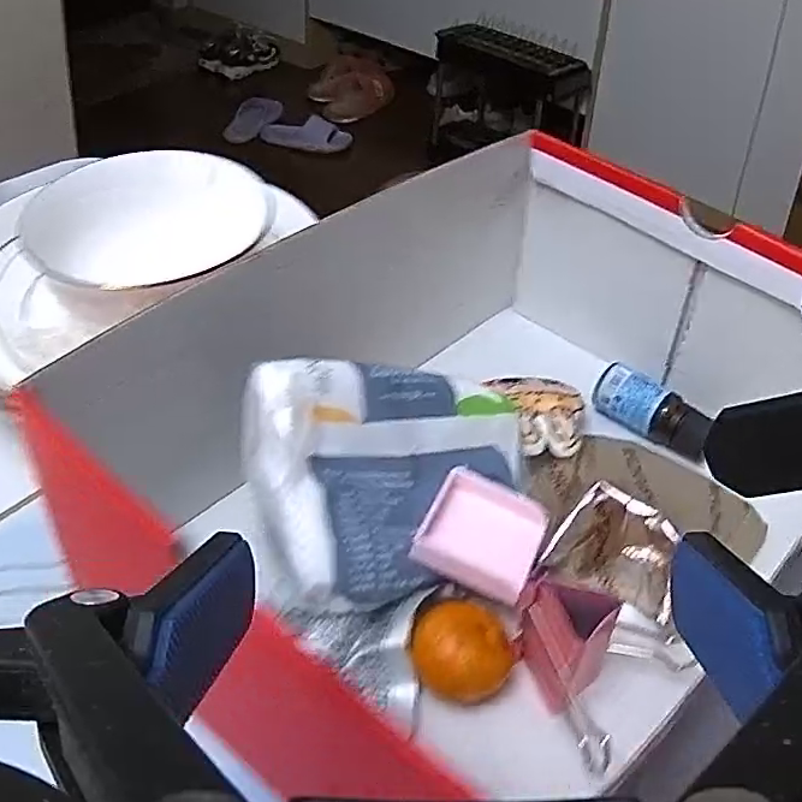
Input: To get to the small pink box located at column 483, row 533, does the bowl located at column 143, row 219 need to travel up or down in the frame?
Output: down
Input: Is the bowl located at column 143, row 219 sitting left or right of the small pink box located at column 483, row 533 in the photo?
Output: left
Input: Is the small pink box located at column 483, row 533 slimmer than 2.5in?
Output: yes
